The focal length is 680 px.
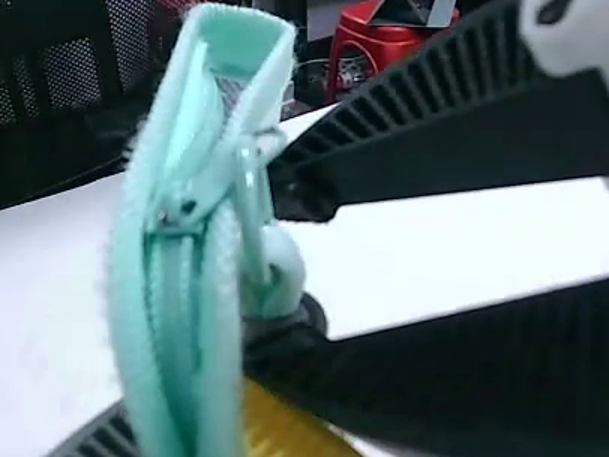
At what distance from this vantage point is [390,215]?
0.47 m

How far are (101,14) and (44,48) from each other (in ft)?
0.18

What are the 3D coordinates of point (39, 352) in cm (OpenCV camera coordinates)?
(-14.7, 6.9, 36.4)

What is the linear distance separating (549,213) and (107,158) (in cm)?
42.3

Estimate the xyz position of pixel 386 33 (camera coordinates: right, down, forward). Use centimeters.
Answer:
(19.7, -47.5, 169.9)

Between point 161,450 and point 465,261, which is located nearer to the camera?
point 161,450

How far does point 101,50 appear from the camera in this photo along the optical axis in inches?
23.19

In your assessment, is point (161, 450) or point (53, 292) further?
point (53, 292)

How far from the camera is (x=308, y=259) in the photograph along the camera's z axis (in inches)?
16.95

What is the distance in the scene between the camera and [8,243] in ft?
1.48

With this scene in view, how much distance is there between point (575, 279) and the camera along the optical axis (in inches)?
16.20

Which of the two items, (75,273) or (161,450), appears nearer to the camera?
(161,450)

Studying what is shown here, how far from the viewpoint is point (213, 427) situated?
0.10m

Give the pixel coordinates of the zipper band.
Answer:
[197,342]

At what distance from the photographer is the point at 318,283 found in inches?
16.15

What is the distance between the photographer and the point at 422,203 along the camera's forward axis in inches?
19.01

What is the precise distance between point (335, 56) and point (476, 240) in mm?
1482

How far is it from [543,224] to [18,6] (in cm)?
41.0
